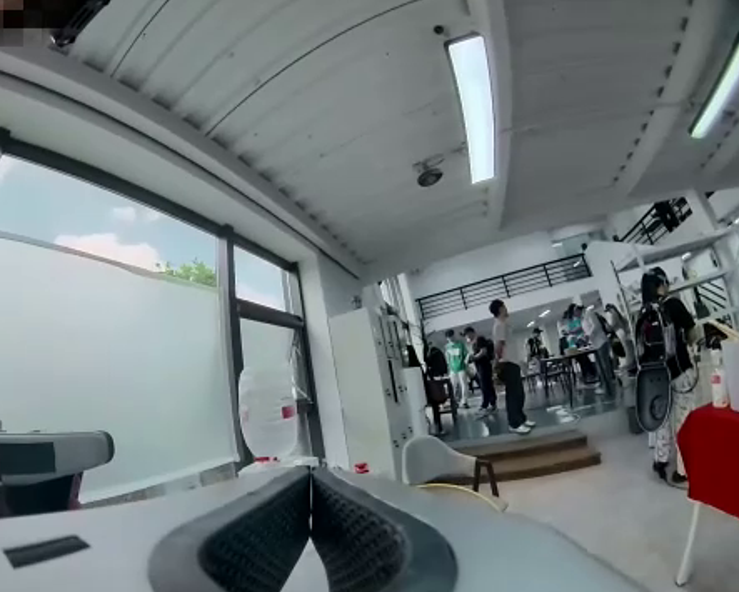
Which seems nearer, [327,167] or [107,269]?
[107,269]

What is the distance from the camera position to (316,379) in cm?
225.5

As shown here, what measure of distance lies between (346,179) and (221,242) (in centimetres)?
118.5

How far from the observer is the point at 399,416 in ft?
7.275

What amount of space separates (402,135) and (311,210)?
42.31 inches

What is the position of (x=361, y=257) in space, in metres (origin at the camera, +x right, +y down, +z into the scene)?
(-0.107, -0.528, 3.530)

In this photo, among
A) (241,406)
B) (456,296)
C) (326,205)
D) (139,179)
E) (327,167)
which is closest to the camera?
(241,406)

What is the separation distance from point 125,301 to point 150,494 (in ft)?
3.600

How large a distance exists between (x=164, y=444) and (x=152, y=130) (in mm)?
1830

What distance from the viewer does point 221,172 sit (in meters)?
1.520

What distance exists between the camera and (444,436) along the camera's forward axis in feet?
10.184

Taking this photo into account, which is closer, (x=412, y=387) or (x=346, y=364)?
(x=346, y=364)

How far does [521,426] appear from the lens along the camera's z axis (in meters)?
2.576

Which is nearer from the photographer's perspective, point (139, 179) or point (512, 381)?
point (139, 179)

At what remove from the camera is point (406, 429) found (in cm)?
230.7

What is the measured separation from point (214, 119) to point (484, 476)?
3.615 meters

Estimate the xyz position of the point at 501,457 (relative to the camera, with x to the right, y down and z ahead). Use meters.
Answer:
(1.455, 1.601, 2.249)

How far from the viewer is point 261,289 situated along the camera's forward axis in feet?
7.138

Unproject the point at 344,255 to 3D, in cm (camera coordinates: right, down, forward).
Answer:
(-29.7, -49.4, 313.1)

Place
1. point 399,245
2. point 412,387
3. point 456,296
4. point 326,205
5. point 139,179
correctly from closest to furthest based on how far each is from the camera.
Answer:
point 139,179 < point 326,205 < point 412,387 < point 399,245 < point 456,296

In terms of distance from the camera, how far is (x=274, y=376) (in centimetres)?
104.1

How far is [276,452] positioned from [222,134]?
1.964 m

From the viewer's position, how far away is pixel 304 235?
8.144 feet
